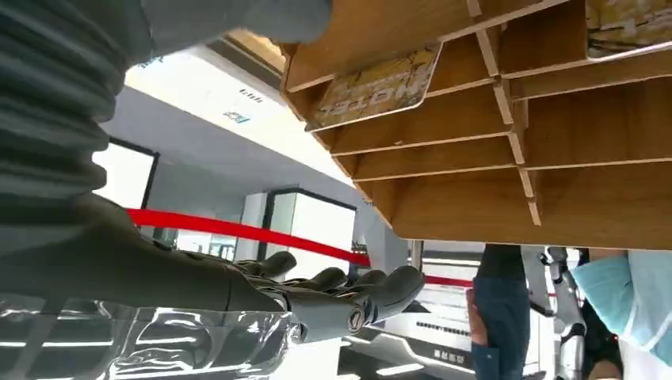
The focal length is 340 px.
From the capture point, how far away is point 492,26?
4.82 inches

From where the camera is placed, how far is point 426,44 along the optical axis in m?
0.137

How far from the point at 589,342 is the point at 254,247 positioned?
8.735 ft

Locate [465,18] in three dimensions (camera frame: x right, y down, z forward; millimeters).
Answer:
(48, -65, 127)

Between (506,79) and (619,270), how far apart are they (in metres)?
0.787

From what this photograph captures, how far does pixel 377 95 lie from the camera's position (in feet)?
0.444

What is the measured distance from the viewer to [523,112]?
0.168 m

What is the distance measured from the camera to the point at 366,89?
0.143 metres

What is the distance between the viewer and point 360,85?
0.148 meters

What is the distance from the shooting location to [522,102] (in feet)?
0.544

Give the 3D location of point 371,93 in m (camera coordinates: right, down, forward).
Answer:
(0.014, -0.040, 0.139)

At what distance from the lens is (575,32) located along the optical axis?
127 mm

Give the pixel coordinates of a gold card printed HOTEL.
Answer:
[379,88]

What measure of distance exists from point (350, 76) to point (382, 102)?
0.118 feet
